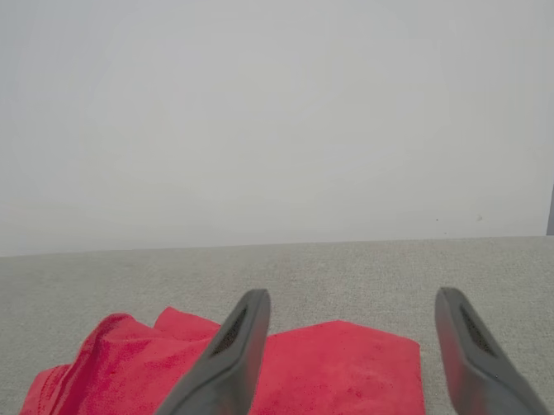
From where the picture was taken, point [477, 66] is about 20.3 in away.
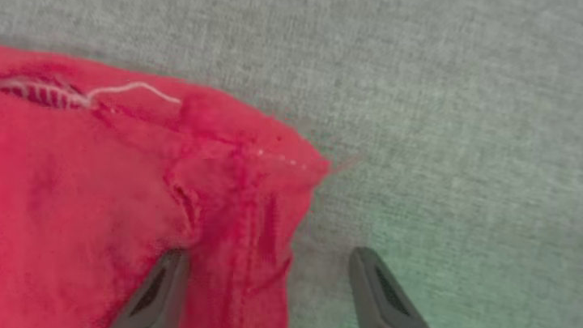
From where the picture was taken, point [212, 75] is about 4.3 in away.
